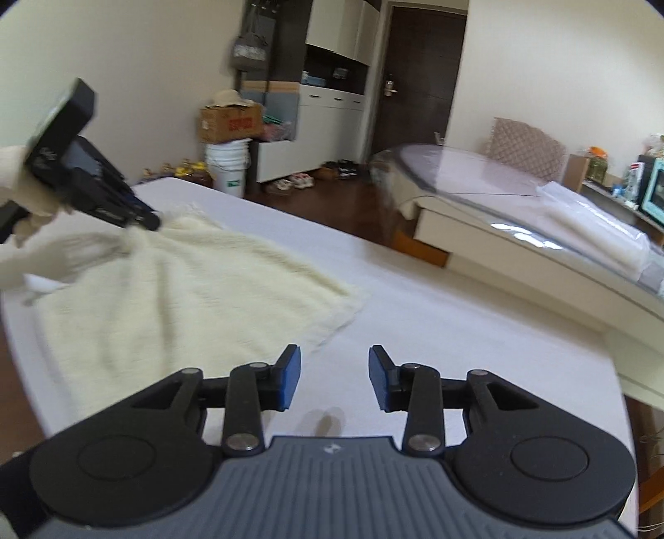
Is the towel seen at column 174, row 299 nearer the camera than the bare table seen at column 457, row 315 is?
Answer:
Yes
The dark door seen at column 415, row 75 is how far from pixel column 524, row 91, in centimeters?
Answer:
Close to 191.3 cm.
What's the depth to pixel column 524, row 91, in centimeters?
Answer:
Its depth is about 120.8 cm.
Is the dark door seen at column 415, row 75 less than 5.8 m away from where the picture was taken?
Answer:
Yes
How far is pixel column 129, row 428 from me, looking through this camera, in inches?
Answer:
2.1 in, roughly.
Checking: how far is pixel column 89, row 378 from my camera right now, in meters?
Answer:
Close to 0.163 m.
